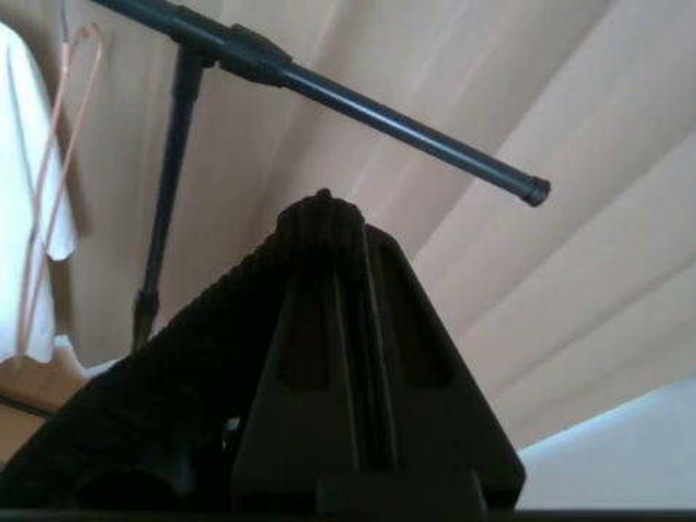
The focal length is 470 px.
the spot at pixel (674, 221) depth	706 mm
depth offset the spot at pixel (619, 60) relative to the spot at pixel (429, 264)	-291 mm
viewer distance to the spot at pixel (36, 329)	906 mm
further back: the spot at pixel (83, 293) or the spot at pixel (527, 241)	The spot at pixel (83, 293)
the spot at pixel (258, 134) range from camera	697 mm
